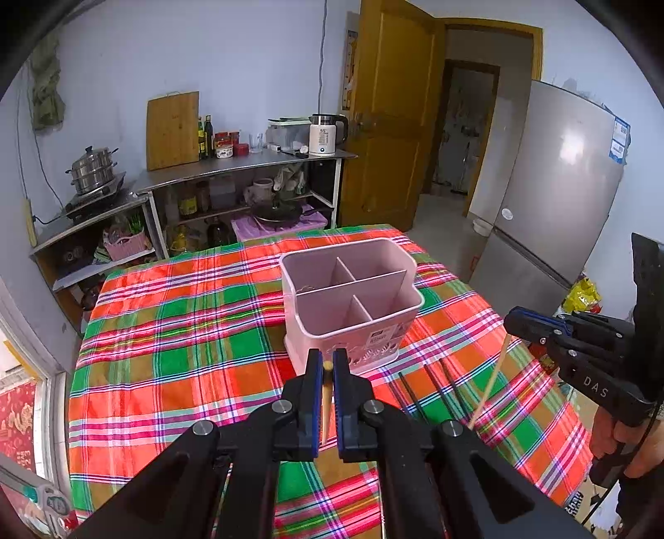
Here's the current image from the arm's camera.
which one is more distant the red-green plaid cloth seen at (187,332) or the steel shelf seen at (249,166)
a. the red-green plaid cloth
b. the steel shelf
b.
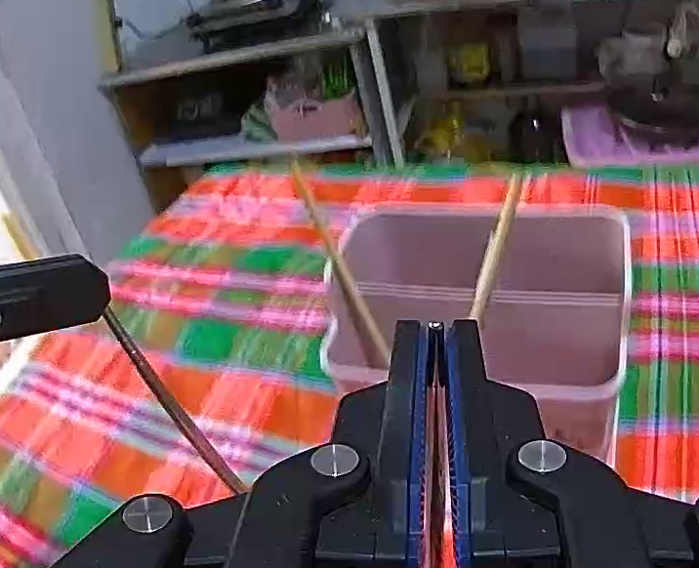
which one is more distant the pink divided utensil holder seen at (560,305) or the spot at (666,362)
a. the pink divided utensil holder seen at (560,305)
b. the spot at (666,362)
b.
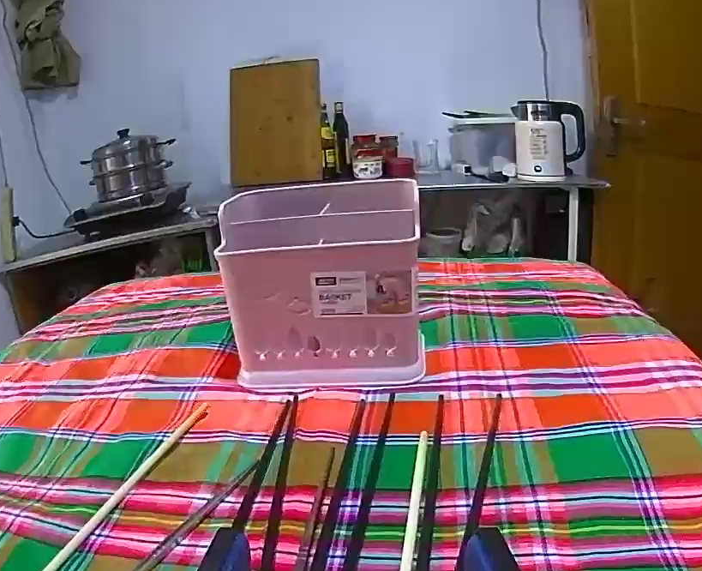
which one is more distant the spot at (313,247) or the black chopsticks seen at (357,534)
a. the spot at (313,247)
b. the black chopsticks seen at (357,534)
a.
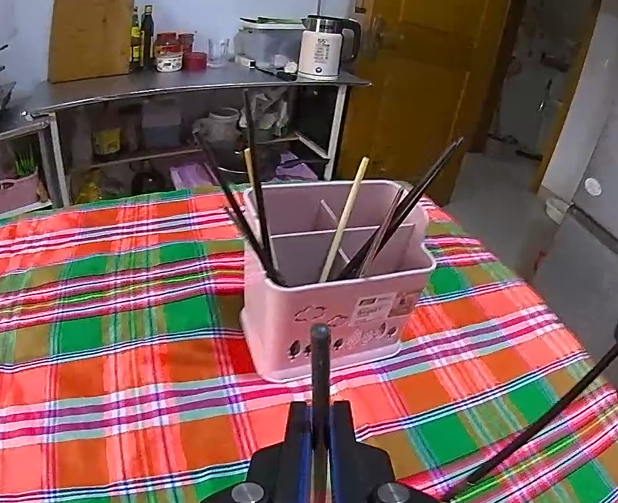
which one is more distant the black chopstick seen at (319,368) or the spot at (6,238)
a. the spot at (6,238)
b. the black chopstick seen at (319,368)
a.
